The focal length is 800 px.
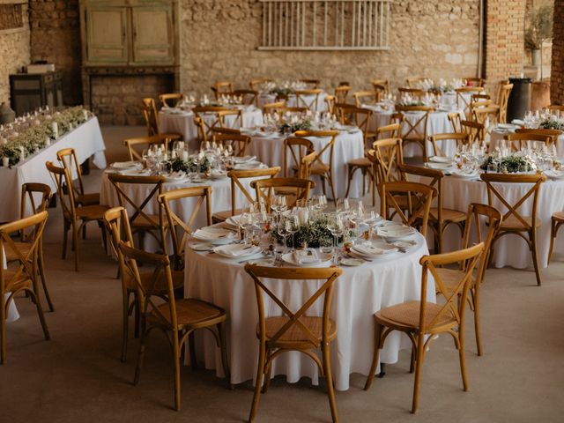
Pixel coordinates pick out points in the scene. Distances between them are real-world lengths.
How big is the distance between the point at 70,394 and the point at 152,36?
1138cm

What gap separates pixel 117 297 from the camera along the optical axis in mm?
6176

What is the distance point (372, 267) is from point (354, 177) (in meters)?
4.99

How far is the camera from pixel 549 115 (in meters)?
9.52

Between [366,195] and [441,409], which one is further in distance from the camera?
[366,195]

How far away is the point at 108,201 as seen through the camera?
7.11m

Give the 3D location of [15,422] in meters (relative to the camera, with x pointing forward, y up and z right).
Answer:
(4.26, -1.12, -1.41)

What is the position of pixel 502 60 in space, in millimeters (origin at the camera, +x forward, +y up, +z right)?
(14992, 2821, 4120)

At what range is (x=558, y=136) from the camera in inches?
337

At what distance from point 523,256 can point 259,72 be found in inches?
380

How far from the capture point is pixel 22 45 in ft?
48.6

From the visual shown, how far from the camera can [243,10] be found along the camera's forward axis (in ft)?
50.1

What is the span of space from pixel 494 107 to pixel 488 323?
5542 mm

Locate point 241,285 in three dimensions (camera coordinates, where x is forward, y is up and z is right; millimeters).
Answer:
(4438, -411, -222)

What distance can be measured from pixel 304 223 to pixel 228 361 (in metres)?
0.92

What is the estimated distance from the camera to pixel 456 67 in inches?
604

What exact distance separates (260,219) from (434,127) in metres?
6.54

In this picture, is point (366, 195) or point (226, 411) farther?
point (366, 195)

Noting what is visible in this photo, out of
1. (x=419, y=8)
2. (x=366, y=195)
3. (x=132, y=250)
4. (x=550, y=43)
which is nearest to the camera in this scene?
(x=132, y=250)

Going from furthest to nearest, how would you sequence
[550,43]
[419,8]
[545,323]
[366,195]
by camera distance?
1. [550,43]
2. [419,8]
3. [366,195]
4. [545,323]

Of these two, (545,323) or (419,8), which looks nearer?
(545,323)

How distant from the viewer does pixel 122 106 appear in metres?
15.6

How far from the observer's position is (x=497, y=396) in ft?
14.8
